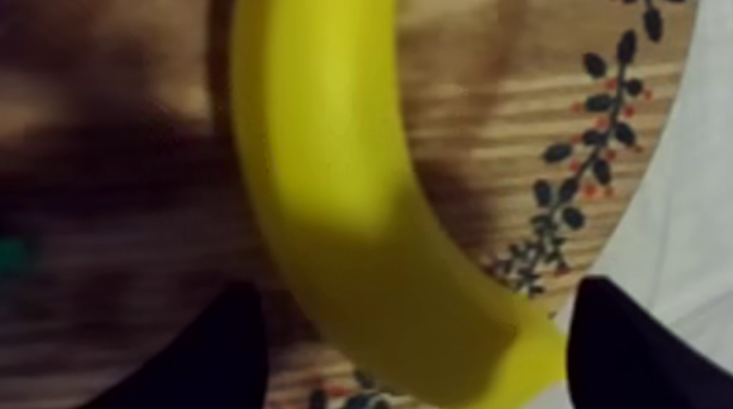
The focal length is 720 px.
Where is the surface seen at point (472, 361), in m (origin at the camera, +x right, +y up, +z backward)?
(0.023, -0.035, -0.154)

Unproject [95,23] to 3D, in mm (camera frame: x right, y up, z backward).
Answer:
(-55, 36, -135)

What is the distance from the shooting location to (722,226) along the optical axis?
0.729 ft

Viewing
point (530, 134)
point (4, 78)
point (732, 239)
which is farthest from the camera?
point (732, 239)

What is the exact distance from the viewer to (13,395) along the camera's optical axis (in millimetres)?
158

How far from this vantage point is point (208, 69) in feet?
0.477

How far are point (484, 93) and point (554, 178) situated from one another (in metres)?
0.031

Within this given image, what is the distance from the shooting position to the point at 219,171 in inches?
6.06

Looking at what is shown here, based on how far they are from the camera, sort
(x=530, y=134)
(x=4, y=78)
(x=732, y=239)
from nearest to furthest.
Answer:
(x=4, y=78), (x=530, y=134), (x=732, y=239)

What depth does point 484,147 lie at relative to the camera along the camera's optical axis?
166 mm

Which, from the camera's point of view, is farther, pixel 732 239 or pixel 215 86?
pixel 732 239

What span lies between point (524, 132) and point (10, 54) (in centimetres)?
11.8

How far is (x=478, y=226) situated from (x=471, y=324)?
3.1 cm

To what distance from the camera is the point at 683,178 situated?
21.0 centimetres

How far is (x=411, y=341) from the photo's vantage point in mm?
147

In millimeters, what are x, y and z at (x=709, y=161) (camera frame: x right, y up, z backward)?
(110, 13, -212)

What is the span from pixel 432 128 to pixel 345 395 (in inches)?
2.90

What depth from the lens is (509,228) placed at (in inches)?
6.91

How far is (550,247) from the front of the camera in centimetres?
18.2

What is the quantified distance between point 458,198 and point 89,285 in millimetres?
88

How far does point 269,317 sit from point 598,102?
9.6 centimetres

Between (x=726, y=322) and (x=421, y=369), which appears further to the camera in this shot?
(x=726, y=322)

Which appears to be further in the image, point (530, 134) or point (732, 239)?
point (732, 239)
